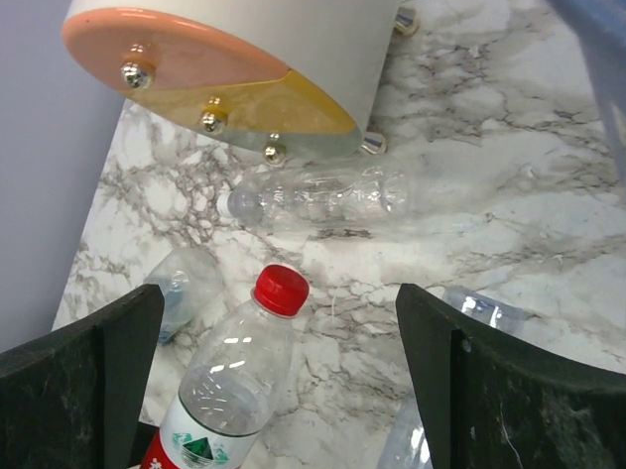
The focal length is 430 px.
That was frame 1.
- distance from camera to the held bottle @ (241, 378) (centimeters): 26.5
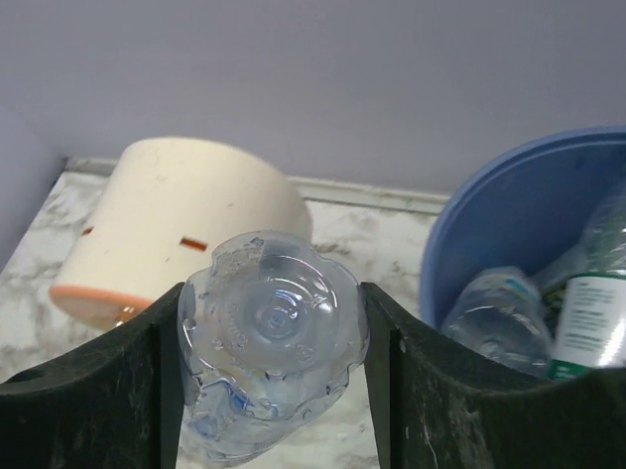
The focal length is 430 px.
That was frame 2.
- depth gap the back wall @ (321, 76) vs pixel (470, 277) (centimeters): 14.8
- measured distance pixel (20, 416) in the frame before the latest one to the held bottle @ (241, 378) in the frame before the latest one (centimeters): 20.4
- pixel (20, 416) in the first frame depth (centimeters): 7.0
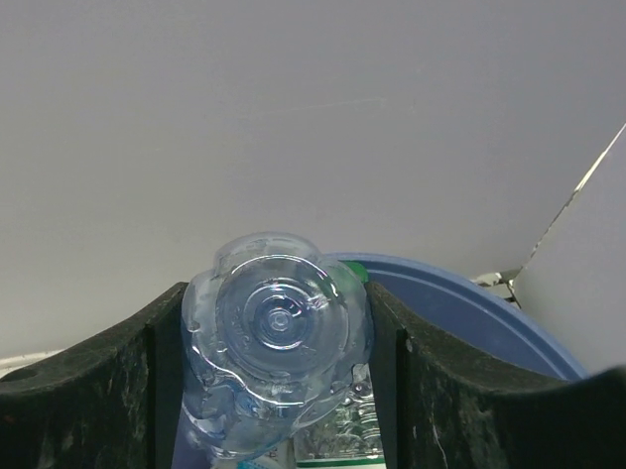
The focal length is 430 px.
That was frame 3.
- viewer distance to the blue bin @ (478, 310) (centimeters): 24.5
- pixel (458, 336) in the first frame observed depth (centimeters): 9.7
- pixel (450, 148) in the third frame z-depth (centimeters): 38.4
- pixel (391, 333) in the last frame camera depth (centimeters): 10.7
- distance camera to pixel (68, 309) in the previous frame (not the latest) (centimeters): 39.5
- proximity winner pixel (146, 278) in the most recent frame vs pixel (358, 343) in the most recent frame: pixel (358, 343) in the most recent frame
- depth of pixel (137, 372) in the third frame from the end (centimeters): 12.3
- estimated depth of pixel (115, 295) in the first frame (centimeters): 63.3
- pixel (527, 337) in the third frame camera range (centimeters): 23.4
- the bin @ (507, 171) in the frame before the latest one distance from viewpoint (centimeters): 29.9
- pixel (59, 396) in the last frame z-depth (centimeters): 6.1
